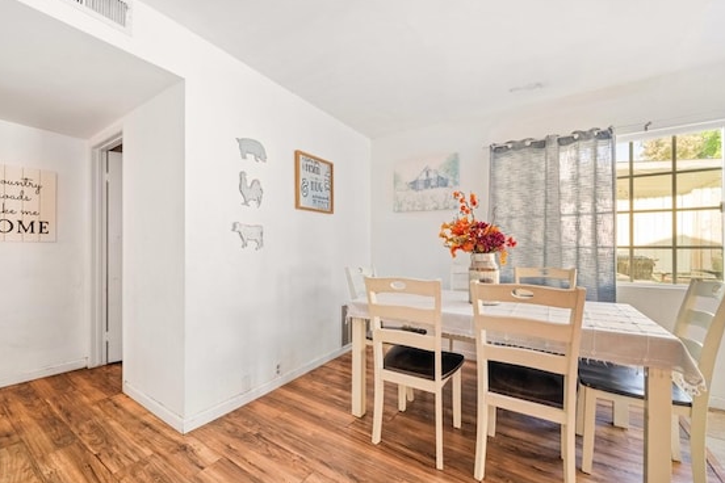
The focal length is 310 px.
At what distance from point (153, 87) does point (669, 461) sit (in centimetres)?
326

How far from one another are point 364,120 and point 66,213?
9.83 feet

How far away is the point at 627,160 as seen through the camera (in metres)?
2.76

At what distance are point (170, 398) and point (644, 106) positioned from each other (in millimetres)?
4100

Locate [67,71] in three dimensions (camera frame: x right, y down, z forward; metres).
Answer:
(-1.74, -1.00, 1.76)

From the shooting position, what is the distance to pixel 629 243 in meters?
2.71

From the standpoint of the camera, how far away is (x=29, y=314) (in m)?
2.51

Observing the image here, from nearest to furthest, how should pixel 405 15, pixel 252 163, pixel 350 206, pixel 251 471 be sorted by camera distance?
pixel 251 471, pixel 405 15, pixel 252 163, pixel 350 206

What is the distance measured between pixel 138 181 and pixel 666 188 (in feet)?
13.3

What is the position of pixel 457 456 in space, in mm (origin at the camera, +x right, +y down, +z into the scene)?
(510, 1171, 1703)

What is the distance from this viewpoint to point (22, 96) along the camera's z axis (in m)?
2.02

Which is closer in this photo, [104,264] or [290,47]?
[290,47]

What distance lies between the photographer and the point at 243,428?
1885mm

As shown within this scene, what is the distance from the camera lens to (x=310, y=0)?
1.71 meters

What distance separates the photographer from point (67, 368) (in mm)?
2675

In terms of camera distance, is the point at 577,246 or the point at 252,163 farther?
the point at 577,246

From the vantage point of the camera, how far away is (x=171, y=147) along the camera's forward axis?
77.0 inches

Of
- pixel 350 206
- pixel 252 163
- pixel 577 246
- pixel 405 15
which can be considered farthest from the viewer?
pixel 350 206

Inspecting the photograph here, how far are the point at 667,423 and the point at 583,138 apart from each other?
2.21m

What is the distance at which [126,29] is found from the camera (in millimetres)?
1606

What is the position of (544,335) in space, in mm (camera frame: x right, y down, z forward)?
(766, 401, 1368)

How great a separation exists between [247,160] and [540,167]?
2.49 meters

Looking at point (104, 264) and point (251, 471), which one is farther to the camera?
point (104, 264)
